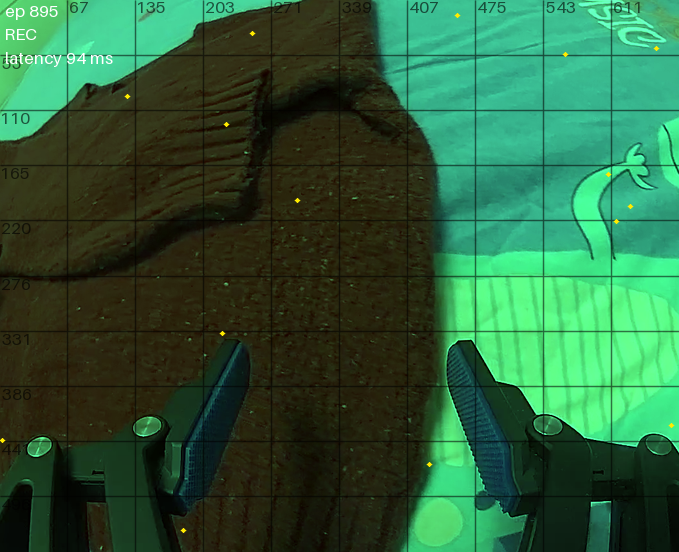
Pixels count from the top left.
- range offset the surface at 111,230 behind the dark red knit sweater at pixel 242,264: 29 mm
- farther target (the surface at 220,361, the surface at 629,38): the surface at 629,38
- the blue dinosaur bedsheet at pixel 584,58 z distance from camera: 202 mm
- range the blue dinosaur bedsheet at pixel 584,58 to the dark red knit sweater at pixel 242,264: 253 mm
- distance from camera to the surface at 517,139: 189 mm
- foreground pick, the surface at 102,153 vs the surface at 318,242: the surface at 318,242
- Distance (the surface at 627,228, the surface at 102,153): 352 mm
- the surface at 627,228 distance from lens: 150 mm
